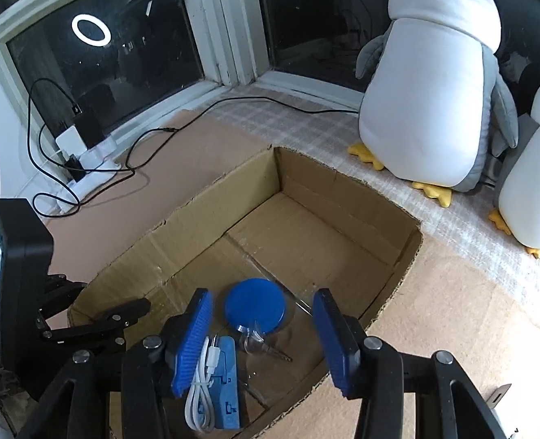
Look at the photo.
- farthest of point x=433, y=259 and the tan counter at x=443, y=313: point x=433, y=259
- the open cardboard box at x=188, y=227 depth (centimeters): 22.2
- deeper of point x=354, y=57 and point x=369, y=173: point x=354, y=57
- point x=149, y=352 depth (from camera) (centimeters): 6.6
- point x=228, y=323/point x=328, y=145 farther from lens: point x=328, y=145
- range to point x=182, y=102 (centimeters): 48.2
